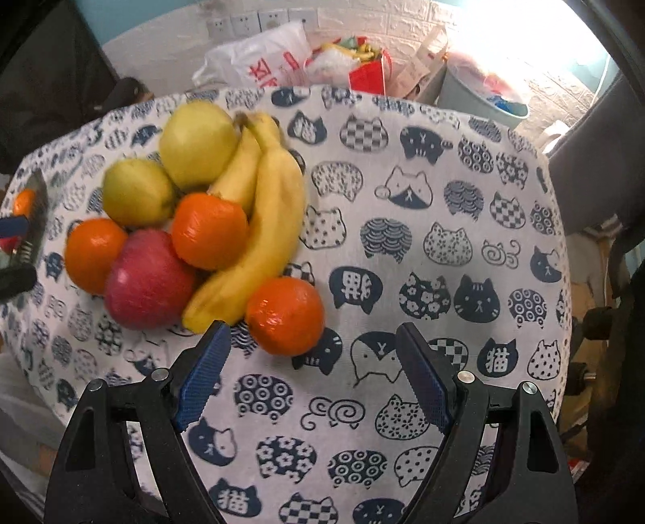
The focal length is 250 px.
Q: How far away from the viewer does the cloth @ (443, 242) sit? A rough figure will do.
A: I'd say 18 centimeters.
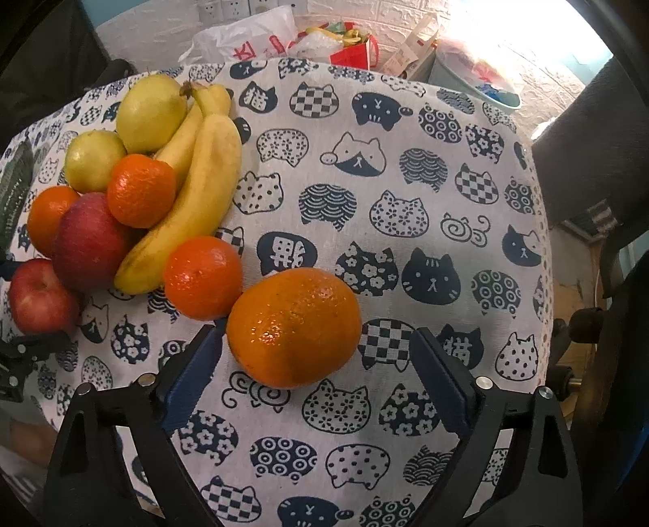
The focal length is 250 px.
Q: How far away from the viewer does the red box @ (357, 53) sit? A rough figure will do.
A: I'd say 40 centimeters.
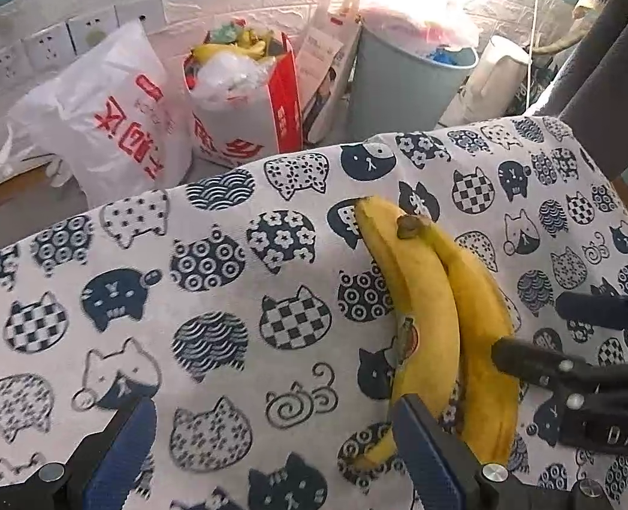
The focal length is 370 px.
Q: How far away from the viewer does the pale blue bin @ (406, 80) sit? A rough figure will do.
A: I'd say 61 centimeters.
